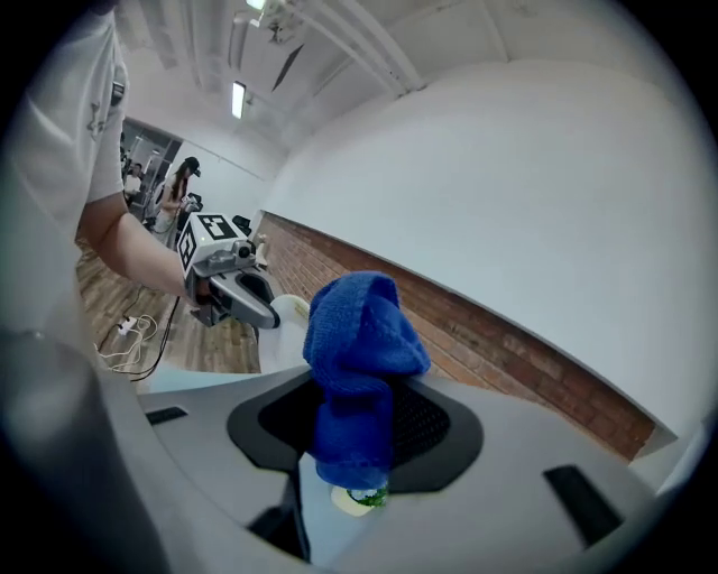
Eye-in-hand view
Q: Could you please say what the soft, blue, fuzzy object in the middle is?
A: A blue cloth
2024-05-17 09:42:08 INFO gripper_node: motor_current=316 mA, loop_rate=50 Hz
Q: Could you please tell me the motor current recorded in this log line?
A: The recorded motor current is 316 mA.
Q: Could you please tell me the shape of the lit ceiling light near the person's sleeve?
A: The ceiling light is a narrow rectangle.
Q: For the log: distance between the cloth at column 357, row 370 and pixel column 435, row 271 (millimeters)? Reply in plain English.
A: Somewhere around 504 millimetres.
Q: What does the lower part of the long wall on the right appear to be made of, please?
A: It appears to be made of reddish-brown brick.
Q: Please tell me the depth of pixel column 249, row 313 as seen from the camera. (in millimeters) Reply in plain English.
A: It's roughly 178 millimetres from the lens.
